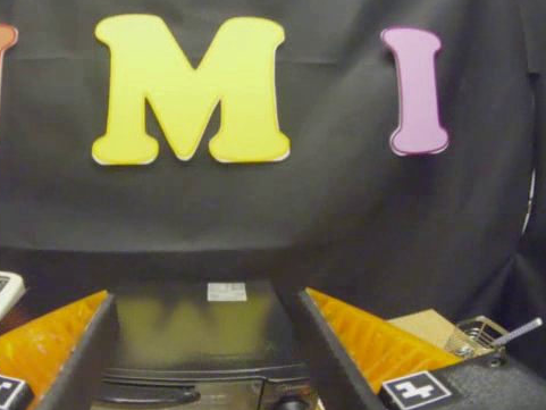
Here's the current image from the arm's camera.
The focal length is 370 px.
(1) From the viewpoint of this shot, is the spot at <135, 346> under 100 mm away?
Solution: No
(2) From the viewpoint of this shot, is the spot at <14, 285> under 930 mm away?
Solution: Yes
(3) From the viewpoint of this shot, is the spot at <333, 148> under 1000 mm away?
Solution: Yes
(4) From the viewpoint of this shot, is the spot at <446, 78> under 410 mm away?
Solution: No
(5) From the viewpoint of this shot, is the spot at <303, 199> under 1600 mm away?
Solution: Yes
